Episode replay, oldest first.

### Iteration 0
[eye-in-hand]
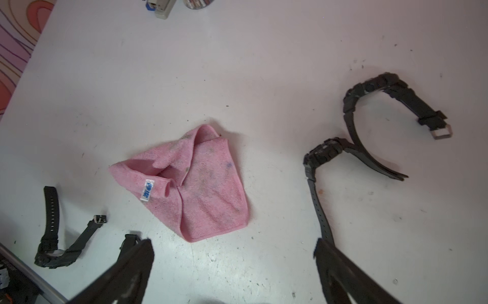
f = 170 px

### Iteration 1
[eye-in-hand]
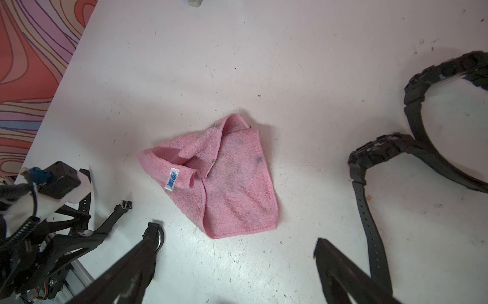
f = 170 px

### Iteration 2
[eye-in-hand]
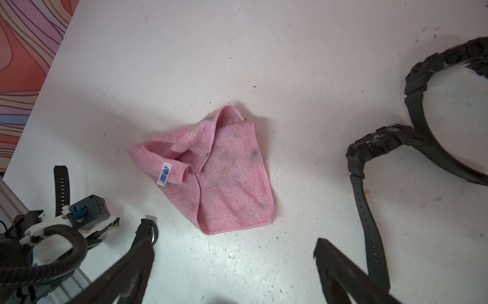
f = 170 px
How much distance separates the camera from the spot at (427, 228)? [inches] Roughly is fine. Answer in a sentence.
Along the camera's viewing axis, the spot at (427, 228) is 7 inches out.

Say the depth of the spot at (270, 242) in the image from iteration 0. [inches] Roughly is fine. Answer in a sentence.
In camera coordinates, the spot at (270, 242) in the image from iteration 0 has a depth of 10 inches.

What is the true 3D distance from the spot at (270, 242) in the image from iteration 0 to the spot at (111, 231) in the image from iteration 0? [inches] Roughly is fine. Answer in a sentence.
In the real scene, the spot at (270, 242) in the image from iteration 0 and the spot at (111, 231) in the image from iteration 0 are separated by 12 inches, point to point.

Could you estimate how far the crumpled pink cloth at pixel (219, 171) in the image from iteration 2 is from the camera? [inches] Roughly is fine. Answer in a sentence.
Along the camera's viewing axis, the crumpled pink cloth at pixel (219, 171) in the image from iteration 2 is 10 inches out.

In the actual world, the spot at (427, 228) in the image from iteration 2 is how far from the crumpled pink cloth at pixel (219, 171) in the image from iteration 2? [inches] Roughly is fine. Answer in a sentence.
Measured point to point, the spot at (427, 228) in the image from iteration 2 and the crumpled pink cloth at pixel (219, 171) in the image from iteration 2 are 10 inches apart.

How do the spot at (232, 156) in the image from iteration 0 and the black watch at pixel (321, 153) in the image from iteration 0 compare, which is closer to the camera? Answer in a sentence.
Looking at the spot at (232, 156) in the image from iteration 0 and the black watch at pixel (321, 153) in the image from iteration 0, what sits nearer the lens is the black watch at pixel (321, 153) in the image from iteration 0.

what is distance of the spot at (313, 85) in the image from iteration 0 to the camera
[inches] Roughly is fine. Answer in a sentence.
The depth of the spot at (313, 85) in the image from iteration 0 is 11 inches.

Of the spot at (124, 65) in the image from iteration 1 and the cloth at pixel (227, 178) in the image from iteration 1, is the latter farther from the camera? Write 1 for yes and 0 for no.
0

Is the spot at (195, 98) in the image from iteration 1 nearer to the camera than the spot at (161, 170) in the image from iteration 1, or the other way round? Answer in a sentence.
Weighing the spot at (161, 170) in the image from iteration 1 against the spot at (195, 98) in the image from iteration 1 for camera distance, the nearer is the spot at (161, 170) in the image from iteration 1.

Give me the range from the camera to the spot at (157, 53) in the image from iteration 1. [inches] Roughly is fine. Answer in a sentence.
Measured from the camera, the spot at (157, 53) in the image from iteration 1 is 15 inches away.

